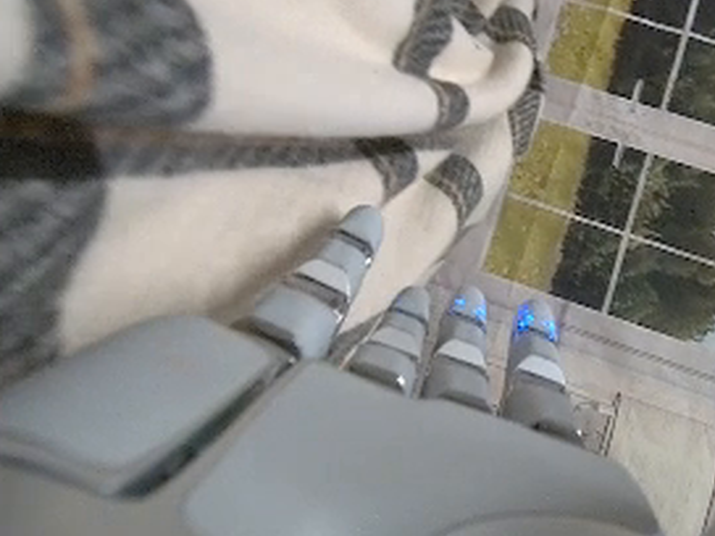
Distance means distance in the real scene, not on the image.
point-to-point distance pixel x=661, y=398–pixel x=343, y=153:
0.43 meters
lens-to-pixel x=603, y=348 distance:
0.52 meters
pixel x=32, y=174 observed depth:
0.12 meters
